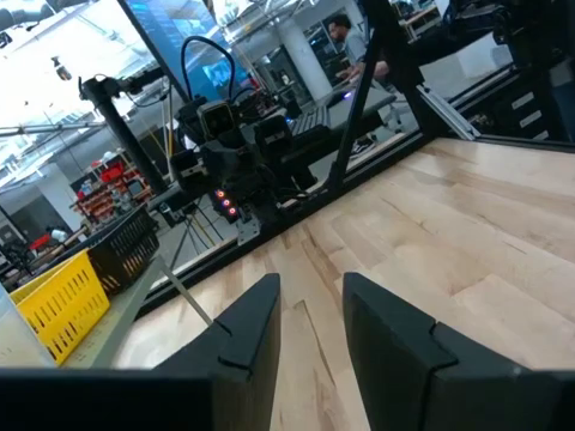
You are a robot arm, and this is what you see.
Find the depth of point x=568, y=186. 411 mm
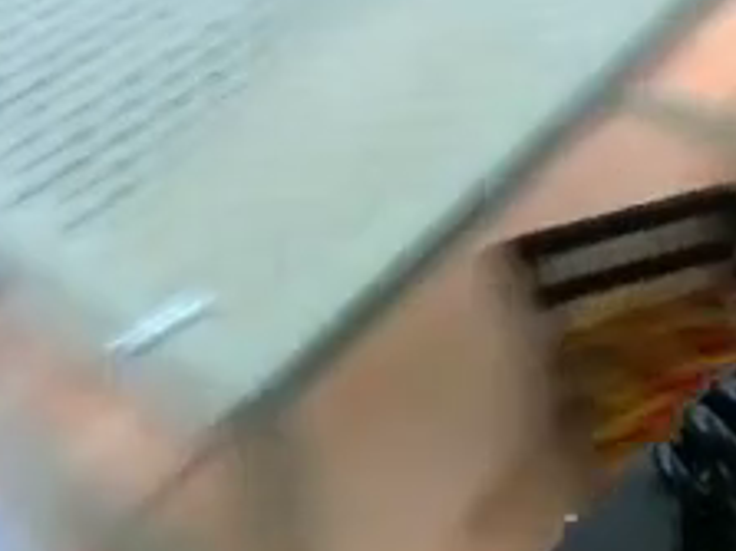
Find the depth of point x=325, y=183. 269 mm
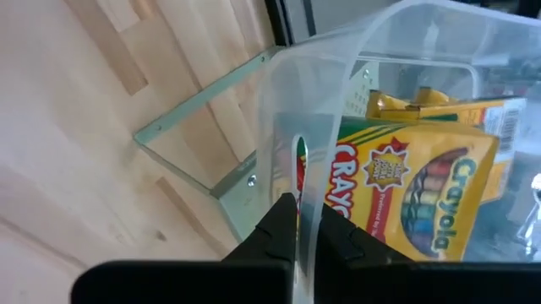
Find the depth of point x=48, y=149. 233 mm
